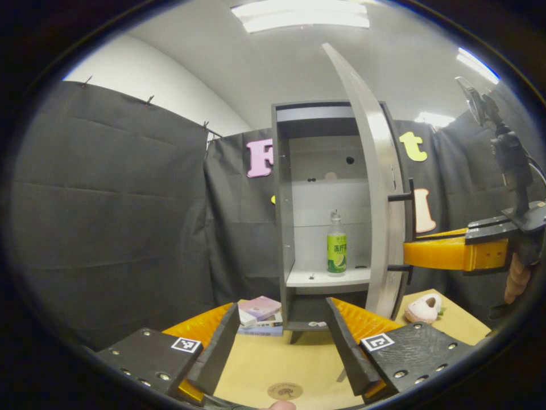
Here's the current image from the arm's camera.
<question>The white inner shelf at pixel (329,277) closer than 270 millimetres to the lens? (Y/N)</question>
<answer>N</answer>
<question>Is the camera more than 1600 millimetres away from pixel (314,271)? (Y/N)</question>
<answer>N</answer>
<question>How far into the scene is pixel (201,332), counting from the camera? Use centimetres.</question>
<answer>About 8.0 centimetres</answer>
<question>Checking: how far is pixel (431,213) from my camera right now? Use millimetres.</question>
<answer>About 746 millimetres</answer>
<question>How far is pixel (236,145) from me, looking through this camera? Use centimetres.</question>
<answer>About 149.7 centimetres</answer>
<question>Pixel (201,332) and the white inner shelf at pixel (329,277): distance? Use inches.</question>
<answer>About 22.6 inches</answer>
